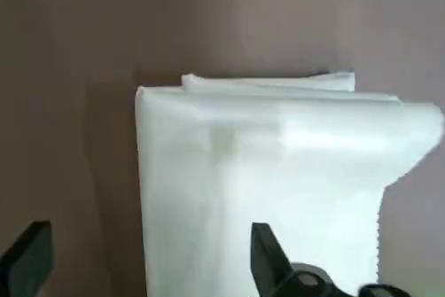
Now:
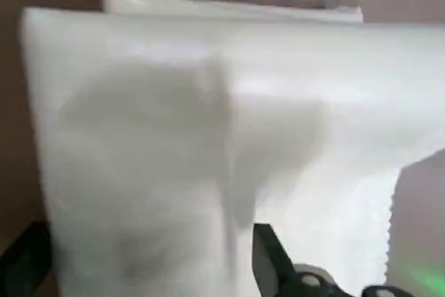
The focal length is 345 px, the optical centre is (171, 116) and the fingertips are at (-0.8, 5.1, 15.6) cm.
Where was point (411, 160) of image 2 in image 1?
[391, 181]
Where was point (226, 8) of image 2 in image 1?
[262, 86]
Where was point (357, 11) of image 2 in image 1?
[351, 75]
